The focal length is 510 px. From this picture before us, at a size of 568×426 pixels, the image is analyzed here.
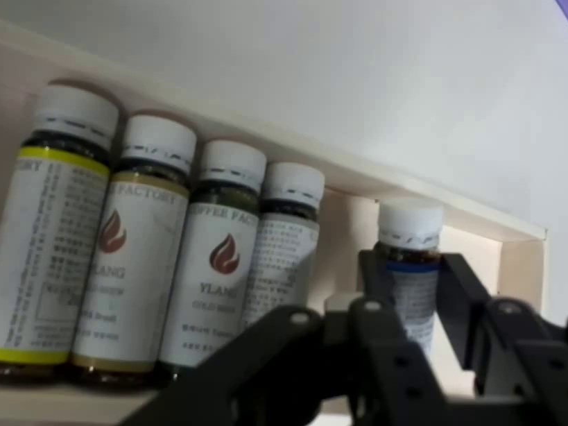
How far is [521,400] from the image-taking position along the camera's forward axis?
0.303ft

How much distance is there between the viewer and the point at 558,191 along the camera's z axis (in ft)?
0.936

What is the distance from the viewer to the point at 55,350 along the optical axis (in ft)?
0.450

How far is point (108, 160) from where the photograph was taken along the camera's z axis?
0.520 feet

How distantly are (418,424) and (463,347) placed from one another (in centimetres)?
6.9

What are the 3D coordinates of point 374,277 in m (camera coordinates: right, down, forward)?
(0.026, 0.019, 0.145)

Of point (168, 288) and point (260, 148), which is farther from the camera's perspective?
point (260, 148)

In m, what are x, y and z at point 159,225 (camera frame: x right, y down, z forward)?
(-0.037, 0.004, 0.154)

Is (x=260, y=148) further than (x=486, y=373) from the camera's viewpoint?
Yes

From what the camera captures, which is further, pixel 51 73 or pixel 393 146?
pixel 393 146

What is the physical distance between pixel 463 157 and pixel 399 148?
42 millimetres

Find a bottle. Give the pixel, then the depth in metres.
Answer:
(415, 292), 0.164 metres

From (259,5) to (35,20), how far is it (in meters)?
0.081

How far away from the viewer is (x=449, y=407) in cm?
8.3

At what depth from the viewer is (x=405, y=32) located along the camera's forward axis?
0.794ft

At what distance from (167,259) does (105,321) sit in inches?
0.96

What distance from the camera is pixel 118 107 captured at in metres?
0.164

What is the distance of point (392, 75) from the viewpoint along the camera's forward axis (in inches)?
9.27
